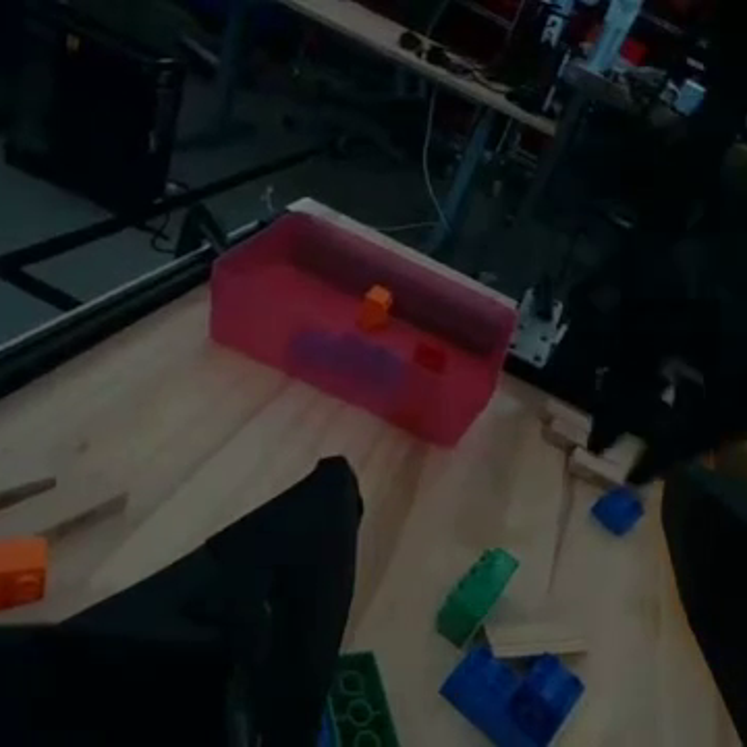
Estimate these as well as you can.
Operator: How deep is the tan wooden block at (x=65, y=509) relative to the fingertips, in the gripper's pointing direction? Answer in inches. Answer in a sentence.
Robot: In the gripper's forward direction, the gap from the tips to the tan wooden block at (x=65, y=509) measures 9.1 inches.
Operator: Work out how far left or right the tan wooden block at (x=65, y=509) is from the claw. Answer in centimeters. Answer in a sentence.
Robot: The off-center distance of the tan wooden block at (x=65, y=509) from the gripper centerline is 23.3 centimeters left.
